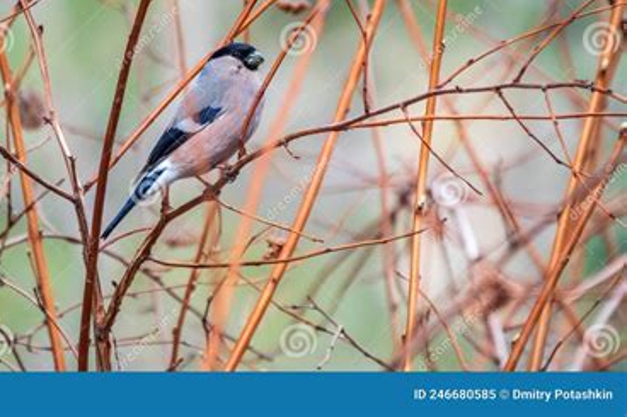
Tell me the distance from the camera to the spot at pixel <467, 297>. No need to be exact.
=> 82 centimeters.
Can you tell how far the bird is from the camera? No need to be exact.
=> 97 centimeters.
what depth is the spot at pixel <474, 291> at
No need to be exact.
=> 82 centimeters.
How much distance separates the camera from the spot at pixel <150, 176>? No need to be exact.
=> 94 centimeters.
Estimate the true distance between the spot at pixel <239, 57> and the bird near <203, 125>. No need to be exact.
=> 5 centimeters.
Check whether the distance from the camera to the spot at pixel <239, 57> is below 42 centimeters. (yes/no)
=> No.
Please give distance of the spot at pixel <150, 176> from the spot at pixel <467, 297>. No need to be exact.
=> 22 centimeters.
